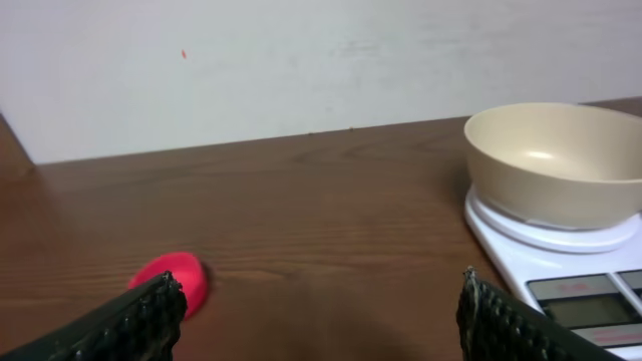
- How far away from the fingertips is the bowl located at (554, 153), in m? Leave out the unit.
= 0.378
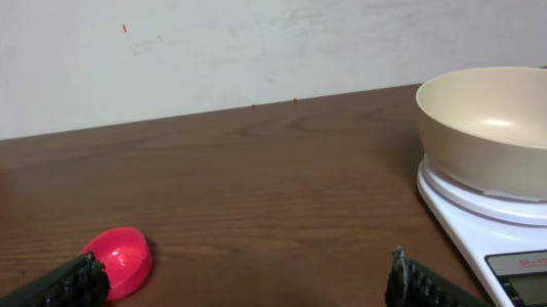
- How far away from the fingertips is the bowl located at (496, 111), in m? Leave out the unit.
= 0.377
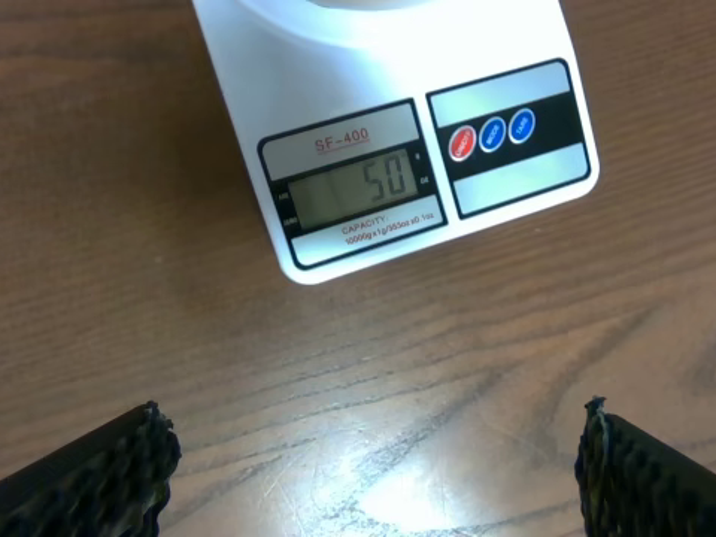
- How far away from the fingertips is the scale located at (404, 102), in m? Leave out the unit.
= 0.149
